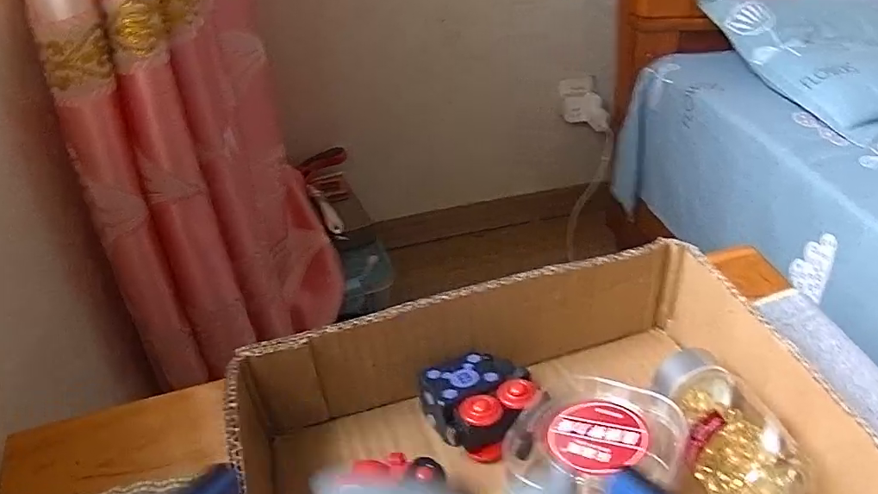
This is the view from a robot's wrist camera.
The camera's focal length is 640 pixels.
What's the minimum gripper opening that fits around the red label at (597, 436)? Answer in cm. 4 centimeters
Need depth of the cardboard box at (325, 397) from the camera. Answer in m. 0.33 meters
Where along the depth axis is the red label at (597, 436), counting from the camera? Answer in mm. 265 millimeters
